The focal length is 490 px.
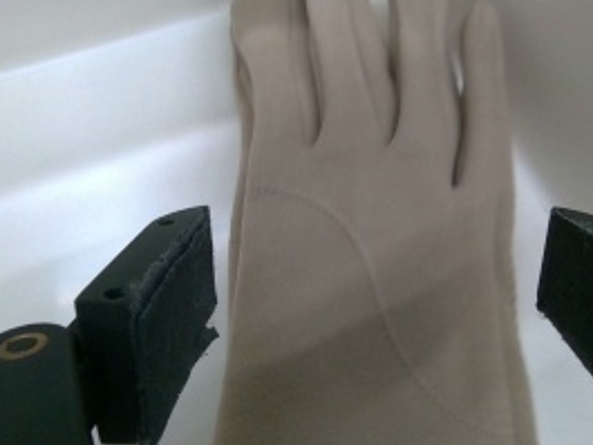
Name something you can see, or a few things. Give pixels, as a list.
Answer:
- beige glove (370, 276)

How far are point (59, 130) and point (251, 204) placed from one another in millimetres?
77

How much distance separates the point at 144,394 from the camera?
0.07 m

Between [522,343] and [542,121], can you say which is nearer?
[522,343]

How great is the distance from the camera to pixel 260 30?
0.18m

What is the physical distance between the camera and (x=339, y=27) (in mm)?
174

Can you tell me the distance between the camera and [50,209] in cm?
16.6

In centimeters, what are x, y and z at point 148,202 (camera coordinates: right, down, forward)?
(-5.0, -0.7, 16.9)

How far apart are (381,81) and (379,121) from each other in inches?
0.63

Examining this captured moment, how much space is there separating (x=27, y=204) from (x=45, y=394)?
126 millimetres

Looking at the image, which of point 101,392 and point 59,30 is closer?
point 101,392

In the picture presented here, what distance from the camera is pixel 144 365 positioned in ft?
0.23

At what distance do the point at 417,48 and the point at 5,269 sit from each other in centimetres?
15.6

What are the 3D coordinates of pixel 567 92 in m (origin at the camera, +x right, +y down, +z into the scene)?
(0.097, -0.046, 0.164)

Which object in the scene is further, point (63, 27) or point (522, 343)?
point (63, 27)

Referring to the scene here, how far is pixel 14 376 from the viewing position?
0.203ft

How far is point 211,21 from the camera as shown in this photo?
0.20 meters

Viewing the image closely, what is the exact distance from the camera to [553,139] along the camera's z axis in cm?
17.4
